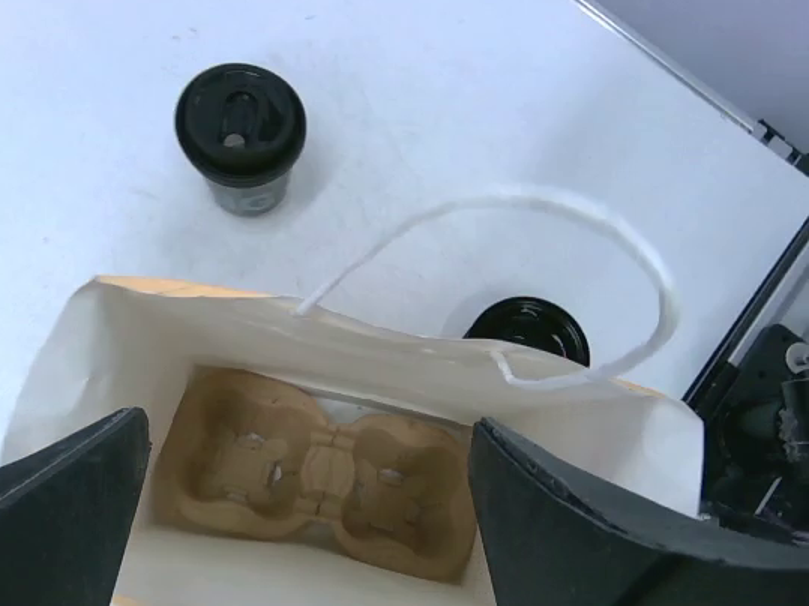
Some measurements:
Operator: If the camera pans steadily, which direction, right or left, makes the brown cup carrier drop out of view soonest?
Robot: Right.
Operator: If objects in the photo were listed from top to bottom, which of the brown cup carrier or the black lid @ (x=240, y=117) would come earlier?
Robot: The black lid.
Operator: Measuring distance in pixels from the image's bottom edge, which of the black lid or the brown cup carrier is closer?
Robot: The brown cup carrier.
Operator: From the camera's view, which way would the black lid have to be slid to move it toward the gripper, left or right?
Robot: Right.
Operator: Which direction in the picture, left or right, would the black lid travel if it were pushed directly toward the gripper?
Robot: Right.
